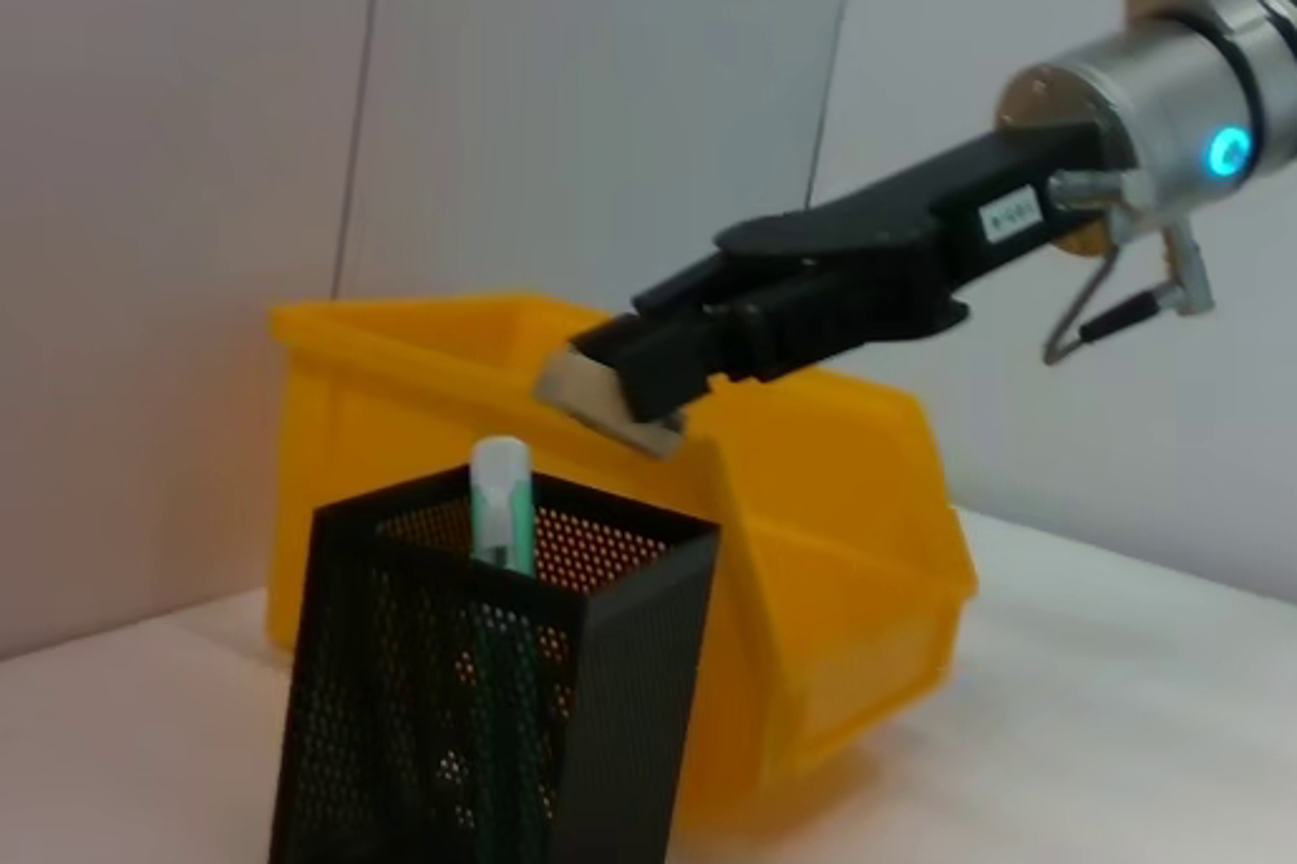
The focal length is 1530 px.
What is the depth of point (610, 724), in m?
0.34
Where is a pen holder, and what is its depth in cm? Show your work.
Location: (489, 716)
Opposite edges: (292, 677), (684, 733)
Size in pixels = √((684 - 292)² + (733 - 677)²) = 396 px
Actual size ≈ 9.3 cm
Distance from the camera = focal length × actual size / size in pixels = 1530 × 9.3 / 396 = 35.9 cm
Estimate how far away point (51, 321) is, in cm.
48.1
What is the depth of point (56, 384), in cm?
48.7
